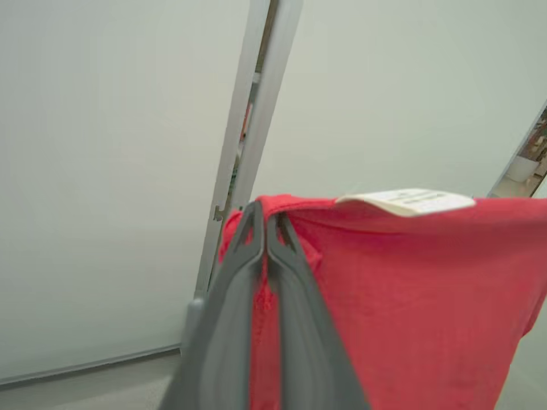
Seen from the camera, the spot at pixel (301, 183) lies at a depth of 62.6 cm.
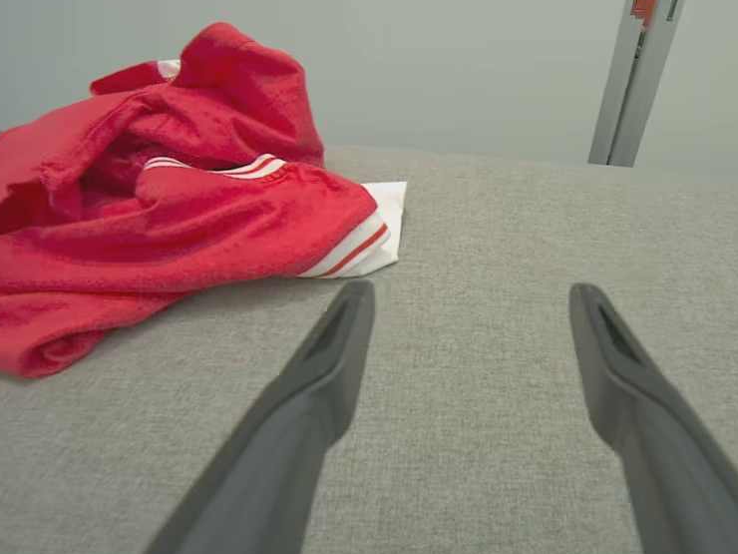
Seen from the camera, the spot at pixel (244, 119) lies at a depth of 31.3 cm.
